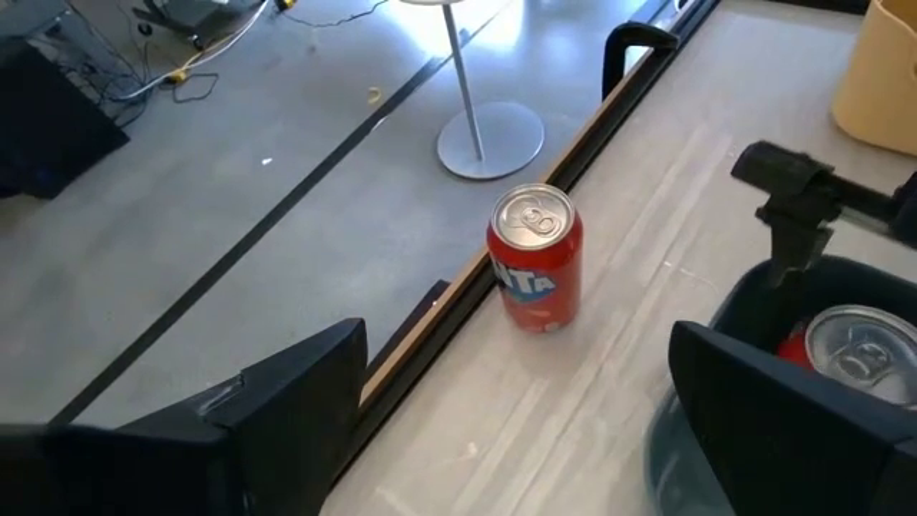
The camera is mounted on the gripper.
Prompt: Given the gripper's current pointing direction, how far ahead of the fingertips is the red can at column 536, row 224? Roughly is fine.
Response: Approximately 8 inches.

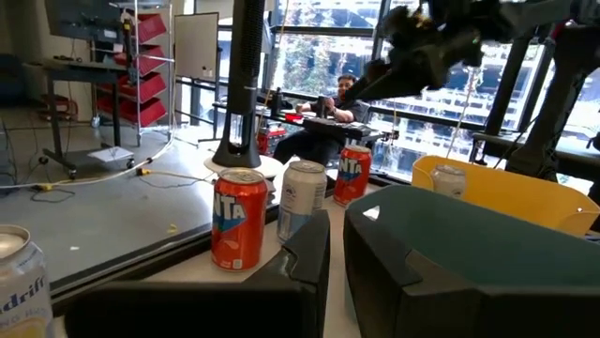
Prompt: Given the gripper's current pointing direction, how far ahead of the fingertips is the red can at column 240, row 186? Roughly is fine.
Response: Approximately 9 inches.

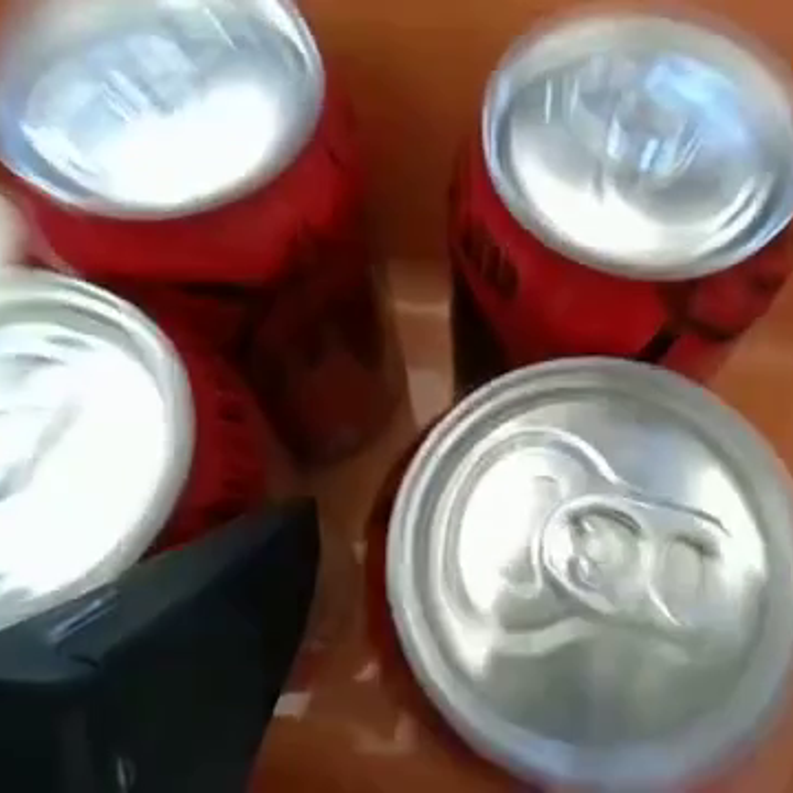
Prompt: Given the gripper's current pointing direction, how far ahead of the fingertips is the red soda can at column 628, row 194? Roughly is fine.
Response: Approximately 1 inch.

